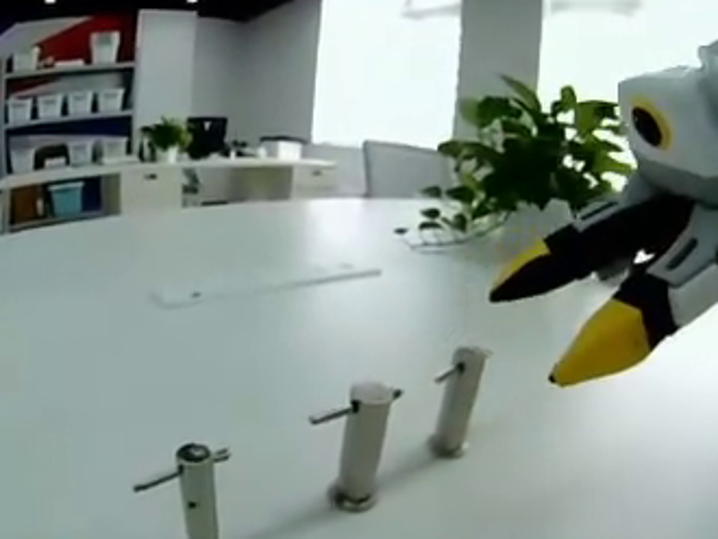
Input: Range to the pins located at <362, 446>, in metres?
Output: around 0.20 m
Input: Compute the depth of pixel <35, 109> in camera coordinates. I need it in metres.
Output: around 3.83 m
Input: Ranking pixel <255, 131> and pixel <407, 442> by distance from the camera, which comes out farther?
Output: pixel <255, 131>
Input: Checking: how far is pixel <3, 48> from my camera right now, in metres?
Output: around 3.68 m
